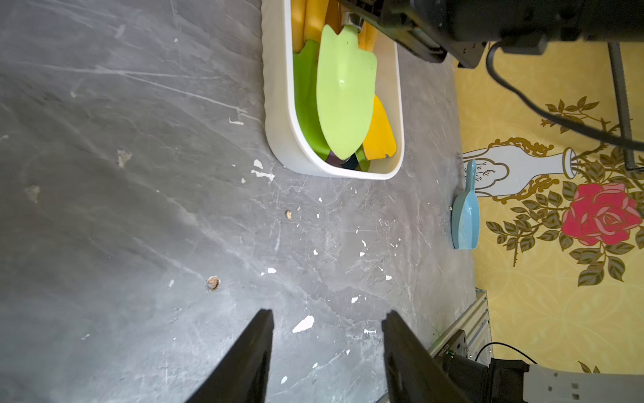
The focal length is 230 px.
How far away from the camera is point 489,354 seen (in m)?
0.600

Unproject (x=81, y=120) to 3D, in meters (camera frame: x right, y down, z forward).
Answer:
(-0.149, -0.044, 0.138)

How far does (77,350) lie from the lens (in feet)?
0.423

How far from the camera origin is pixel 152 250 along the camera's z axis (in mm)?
155

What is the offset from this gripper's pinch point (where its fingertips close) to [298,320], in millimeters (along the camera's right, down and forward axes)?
(-24, 67, 131)

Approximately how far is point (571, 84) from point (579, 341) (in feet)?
1.797

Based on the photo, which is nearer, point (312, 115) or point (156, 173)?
point (156, 173)

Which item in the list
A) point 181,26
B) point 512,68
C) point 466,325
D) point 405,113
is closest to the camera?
point 181,26

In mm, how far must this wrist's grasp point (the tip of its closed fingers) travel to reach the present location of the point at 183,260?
126

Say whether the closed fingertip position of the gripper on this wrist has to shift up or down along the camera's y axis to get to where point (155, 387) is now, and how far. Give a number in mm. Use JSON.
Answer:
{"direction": "down", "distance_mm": 69}

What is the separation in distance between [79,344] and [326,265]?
193mm

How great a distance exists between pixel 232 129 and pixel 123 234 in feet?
0.352

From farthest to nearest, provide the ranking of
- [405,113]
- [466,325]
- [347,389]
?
[466,325] → [405,113] → [347,389]

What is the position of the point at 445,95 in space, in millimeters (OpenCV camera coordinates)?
(310, -236, 566)

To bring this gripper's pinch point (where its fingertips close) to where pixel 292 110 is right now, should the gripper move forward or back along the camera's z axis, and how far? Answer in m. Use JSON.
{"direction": "forward", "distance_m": 0.070}

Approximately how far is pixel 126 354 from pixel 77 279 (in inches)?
2.08

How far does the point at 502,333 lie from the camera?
2.005ft

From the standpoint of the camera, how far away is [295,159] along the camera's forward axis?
19.2cm

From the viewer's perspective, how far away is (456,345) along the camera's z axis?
0.448 metres

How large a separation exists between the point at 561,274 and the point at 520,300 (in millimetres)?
110

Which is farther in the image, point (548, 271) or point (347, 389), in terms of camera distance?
point (548, 271)

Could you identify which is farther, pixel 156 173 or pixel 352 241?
pixel 352 241

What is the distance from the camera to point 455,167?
0.572 metres

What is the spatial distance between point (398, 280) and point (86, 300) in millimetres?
346

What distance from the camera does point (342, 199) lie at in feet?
0.934

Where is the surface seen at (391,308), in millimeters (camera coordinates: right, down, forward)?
(102, 155, 332)

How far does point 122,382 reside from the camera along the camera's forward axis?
5.51 inches
